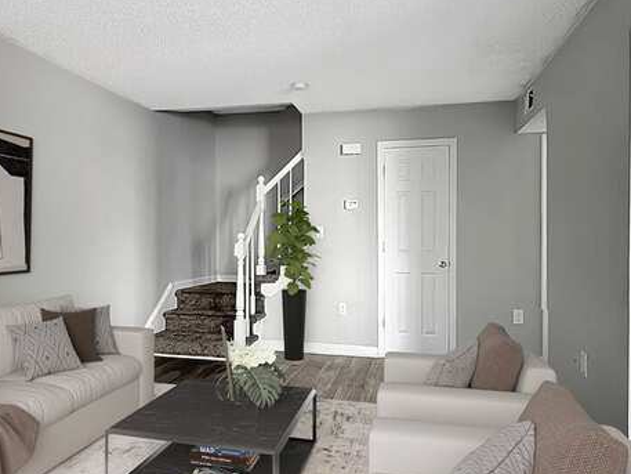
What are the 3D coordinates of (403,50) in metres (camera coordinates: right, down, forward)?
(0.61, -1.31, 3.57)

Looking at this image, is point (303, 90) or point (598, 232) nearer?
point (598, 232)

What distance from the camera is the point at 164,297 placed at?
5662 mm

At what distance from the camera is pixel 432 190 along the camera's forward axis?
5.20 m

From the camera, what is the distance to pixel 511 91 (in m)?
4.72

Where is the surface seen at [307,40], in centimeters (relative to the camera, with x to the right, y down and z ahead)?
(-6, -131, 336)

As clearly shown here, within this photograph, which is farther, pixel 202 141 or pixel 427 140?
pixel 202 141

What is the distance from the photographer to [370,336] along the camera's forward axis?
533 cm

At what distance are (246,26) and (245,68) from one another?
83cm

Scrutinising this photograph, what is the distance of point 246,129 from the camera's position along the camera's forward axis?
22.2ft

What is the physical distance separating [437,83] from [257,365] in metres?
2.99

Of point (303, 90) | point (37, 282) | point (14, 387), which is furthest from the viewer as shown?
point (303, 90)

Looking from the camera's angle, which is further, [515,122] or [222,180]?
[222,180]

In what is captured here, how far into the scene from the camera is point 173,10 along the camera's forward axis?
2.84 meters

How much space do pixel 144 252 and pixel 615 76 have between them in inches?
170

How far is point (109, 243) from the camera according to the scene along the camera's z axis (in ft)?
15.1

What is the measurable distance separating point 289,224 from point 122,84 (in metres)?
2.01

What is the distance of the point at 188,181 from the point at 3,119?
2.91 m

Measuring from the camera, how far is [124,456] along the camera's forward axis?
9.10ft

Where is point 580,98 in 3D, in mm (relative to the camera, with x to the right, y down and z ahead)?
(1582, -830, 3120)

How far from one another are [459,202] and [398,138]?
0.88 m

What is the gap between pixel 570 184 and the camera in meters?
3.29

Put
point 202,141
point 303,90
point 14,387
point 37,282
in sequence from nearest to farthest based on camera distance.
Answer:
point 14,387 < point 37,282 < point 303,90 < point 202,141
